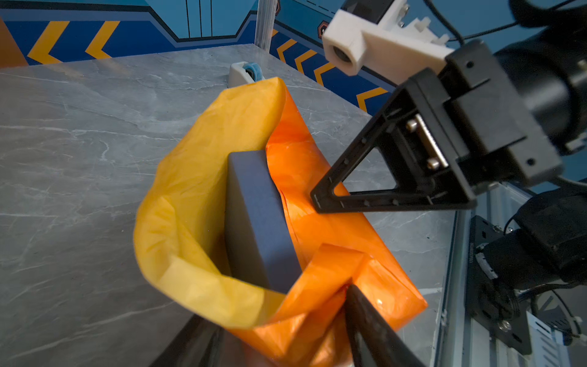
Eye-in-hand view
range delta point [135, 180] minus point [192, 302]:
18.9 cm
point [65, 65]/point [216, 52] farther from lens:
Point [216, 52]
depth at point [186, 33]:
54.6 cm
depth to point [99, 212]:
22.6 cm
point [530, 329] camera distance:
26.3 cm
